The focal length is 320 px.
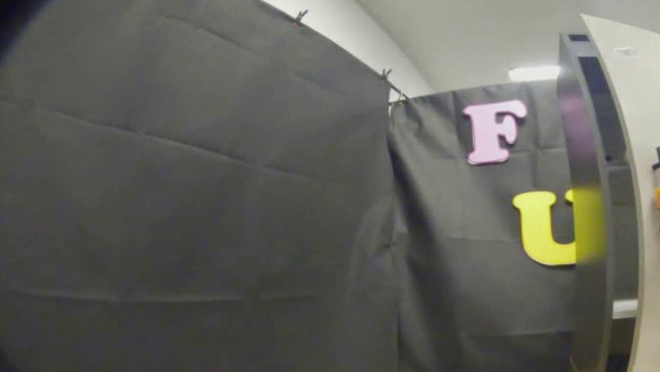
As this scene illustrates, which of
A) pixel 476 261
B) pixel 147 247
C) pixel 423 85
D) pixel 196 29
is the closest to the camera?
pixel 147 247

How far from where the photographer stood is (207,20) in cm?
75.7

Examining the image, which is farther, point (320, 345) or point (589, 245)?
point (320, 345)

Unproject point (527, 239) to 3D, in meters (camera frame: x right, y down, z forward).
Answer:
(0.705, 0.210, 0.945)

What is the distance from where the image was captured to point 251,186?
83.3 cm

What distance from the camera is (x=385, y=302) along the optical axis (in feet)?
3.505

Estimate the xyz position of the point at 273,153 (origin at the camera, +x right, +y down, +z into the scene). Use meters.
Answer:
(-0.170, -0.110, 0.911)

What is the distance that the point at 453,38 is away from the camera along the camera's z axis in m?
2.387

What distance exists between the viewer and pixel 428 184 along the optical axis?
48.82 inches

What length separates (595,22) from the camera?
0.374 m

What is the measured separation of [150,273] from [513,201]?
3.914 feet

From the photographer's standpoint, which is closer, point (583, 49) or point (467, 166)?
point (583, 49)

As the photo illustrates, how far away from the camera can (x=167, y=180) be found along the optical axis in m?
0.652

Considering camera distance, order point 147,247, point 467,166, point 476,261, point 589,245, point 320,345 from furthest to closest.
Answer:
1. point 467,166
2. point 476,261
3. point 320,345
4. point 147,247
5. point 589,245

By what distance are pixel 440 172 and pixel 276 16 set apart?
974 mm

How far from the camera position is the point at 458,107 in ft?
4.433

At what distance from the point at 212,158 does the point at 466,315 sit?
1002mm

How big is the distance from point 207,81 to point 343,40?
1449mm

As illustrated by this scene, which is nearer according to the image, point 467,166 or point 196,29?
point 196,29

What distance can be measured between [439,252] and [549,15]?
2.347 meters

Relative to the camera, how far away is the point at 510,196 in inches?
41.35

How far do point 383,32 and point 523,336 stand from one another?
2.668 meters

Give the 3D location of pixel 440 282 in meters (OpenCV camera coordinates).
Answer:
(0.397, 0.404, 1.044)
